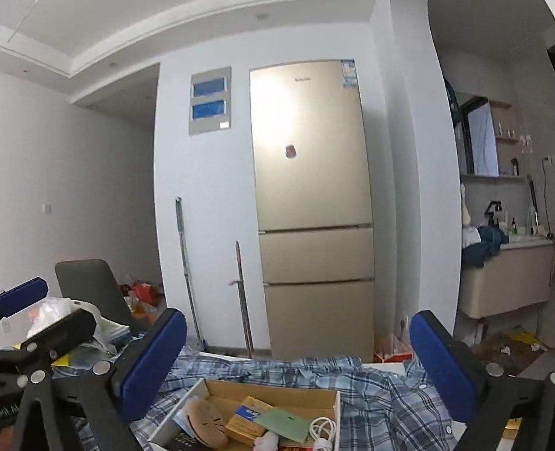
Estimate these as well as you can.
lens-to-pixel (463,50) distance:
139 cm.
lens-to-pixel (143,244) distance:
334 cm.
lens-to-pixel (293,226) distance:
120 cm.
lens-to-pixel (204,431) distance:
26 cm.
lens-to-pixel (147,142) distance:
349 cm.
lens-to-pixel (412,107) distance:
113 cm.
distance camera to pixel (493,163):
143 cm.
